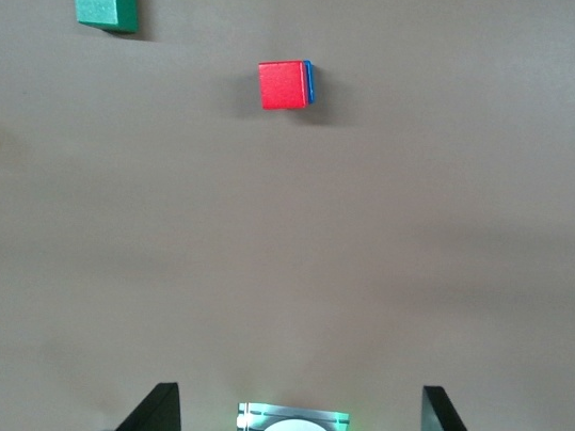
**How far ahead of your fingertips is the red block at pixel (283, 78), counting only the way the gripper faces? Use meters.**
About 0.320 m

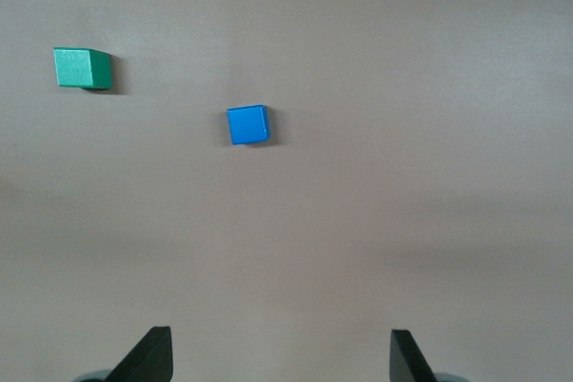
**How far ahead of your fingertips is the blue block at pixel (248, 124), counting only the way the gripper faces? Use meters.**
About 0.365 m

